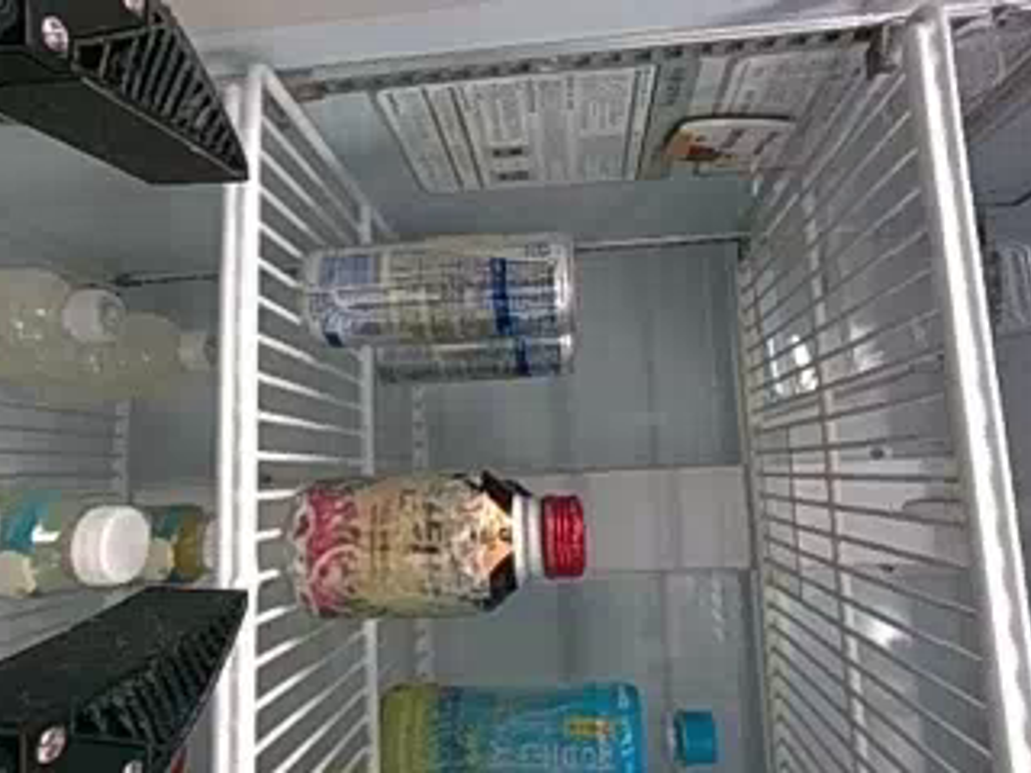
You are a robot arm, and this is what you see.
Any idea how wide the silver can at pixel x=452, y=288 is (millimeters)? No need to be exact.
50 mm
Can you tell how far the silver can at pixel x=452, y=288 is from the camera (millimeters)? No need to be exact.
335 mm
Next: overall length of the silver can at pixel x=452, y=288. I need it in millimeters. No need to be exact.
130 mm
